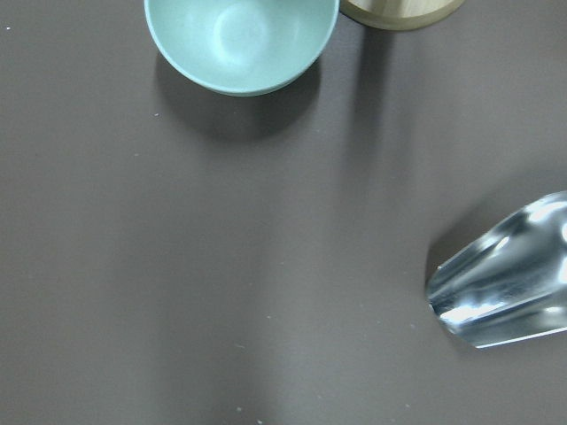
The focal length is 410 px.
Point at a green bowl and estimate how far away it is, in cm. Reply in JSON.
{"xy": [240, 40], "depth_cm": 33.6}
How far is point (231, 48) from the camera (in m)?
0.336
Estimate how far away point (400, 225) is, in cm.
33.5
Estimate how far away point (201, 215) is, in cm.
33.5
